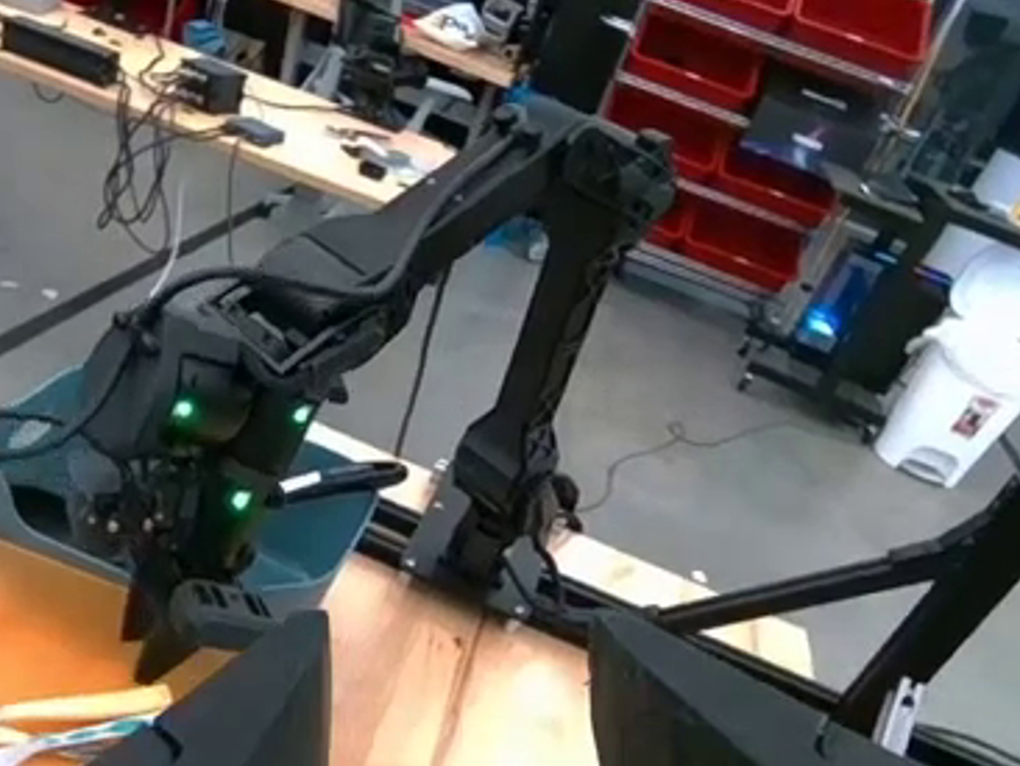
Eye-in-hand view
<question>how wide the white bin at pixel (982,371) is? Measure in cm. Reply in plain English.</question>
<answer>The real width of the white bin at pixel (982,371) is roughly 39.2 cm.</answer>
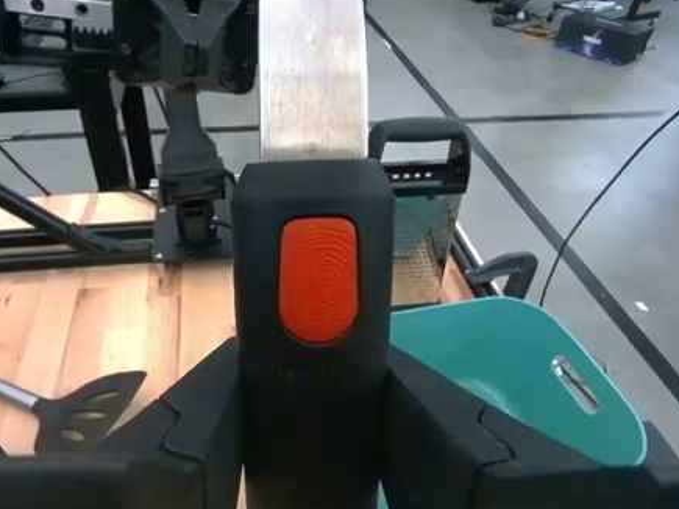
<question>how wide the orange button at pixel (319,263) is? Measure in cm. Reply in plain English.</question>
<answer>The real width of the orange button at pixel (319,263) is roughly 1.2 cm.</answer>
